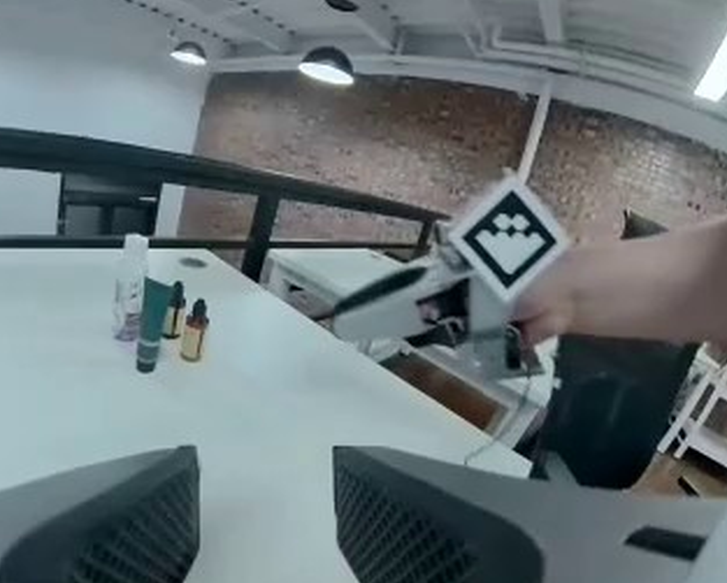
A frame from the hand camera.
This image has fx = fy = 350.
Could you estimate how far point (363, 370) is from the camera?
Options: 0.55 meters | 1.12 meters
0.55 meters
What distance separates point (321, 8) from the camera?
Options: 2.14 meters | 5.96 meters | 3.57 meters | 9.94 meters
3.57 meters
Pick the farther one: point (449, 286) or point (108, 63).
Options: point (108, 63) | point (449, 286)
point (108, 63)
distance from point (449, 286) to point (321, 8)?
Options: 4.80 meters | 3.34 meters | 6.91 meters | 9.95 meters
4.80 meters
